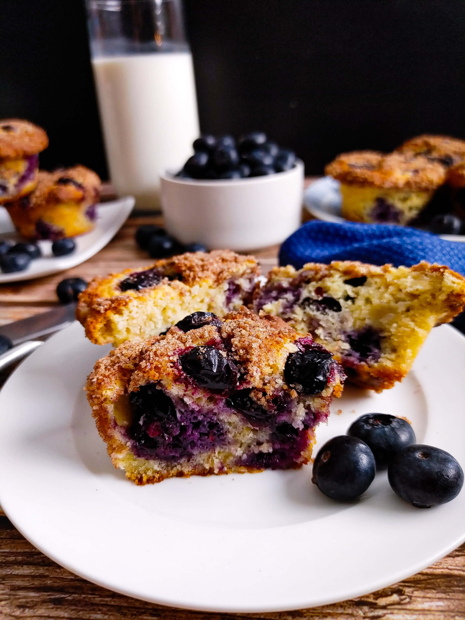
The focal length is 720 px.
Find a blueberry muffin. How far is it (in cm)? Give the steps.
Pixel: (214, 399)
Edges: (93, 414), (342, 379)
Size in pixels = √((342 - 93)² + (414 - 379)²) = 251 px
Actual size ≈ 7.0 cm
Distance from the camera = focal length · actual size / size in pixels = 720 · 7.0 / 251 = 20.1 cm
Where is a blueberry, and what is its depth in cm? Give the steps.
Pixel: (383, 435)
Edges: (351, 425), (414, 443)
Size in pixels = √((414 - 351)² + (443 - 425)²) = 66 px
Actual size ≈ 1.8 cm
Distance from the camera = focal length · actual size / size in pixels = 720 · 1.8 / 66 = 19.6 cm
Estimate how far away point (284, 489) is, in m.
0.20
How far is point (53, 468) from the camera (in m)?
0.20
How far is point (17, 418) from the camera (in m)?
0.21
